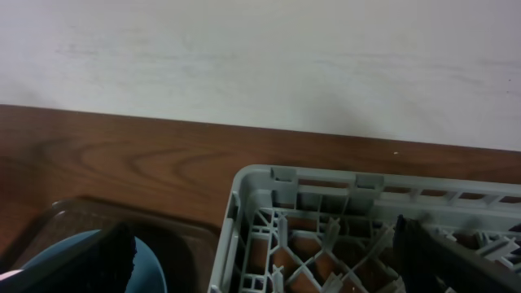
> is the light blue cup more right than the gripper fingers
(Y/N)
N.
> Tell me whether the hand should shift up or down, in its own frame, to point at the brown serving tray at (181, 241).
Down.
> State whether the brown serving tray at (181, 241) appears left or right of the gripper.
Left.
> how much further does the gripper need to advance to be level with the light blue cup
14.8 cm.
